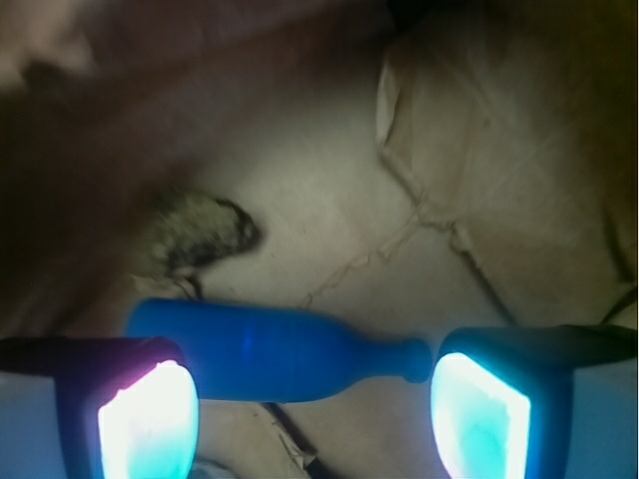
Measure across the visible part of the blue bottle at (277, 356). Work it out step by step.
Real span ≈ 3.1 cm
Opposite edges: (274, 402), (282, 310)
Span in pixels = √((282 - 274)² + (402 - 310)²) = 92 px
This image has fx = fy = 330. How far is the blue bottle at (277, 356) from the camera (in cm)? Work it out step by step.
Depth = focal length · real span / span in pixels = 330 · 3.1 / 92 = 11.1 cm
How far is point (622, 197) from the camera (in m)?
0.122
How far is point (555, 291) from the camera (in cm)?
13.1
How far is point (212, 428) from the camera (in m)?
0.137
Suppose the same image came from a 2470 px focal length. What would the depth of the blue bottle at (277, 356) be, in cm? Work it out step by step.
Depth = focal length · real span / span in pixels = 2470 · 3.1 / 92 = 83.2 cm
